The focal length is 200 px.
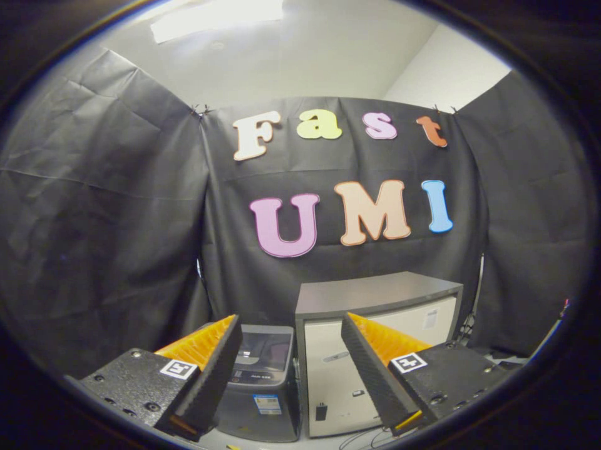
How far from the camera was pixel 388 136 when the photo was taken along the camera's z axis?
89.9 cm

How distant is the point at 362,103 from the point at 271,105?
515mm

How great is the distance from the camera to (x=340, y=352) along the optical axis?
1.070 feet

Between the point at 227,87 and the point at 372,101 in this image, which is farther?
the point at 227,87

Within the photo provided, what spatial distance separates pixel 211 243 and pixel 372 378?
0.815 m

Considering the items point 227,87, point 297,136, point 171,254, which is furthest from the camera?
point 227,87

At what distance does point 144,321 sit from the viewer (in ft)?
1.332

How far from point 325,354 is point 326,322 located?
88mm

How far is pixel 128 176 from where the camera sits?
1.455 ft

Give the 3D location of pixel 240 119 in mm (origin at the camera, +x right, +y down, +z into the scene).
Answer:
(-316, -657, 929)

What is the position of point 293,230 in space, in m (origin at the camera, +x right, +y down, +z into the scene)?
(-0.028, 0.024, 0.797)

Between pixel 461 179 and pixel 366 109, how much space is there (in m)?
0.679

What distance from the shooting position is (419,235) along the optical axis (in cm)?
77.2

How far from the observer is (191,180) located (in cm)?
74.5

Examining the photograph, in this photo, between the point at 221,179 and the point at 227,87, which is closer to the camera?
the point at 221,179

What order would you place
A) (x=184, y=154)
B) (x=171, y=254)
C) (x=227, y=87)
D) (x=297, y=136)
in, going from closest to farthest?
(x=171, y=254)
(x=184, y=154)
(x=297, y=136)
(x=227, y=87)

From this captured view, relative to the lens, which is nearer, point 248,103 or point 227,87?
point 248,103

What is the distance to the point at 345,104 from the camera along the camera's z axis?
0.948 meters

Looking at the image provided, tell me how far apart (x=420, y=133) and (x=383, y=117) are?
0.231 m

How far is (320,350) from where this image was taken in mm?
330

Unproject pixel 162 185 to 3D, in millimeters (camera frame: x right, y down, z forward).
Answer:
(-485, -165, 596)

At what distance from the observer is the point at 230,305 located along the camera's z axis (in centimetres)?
75.7

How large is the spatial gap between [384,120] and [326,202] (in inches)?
26.38
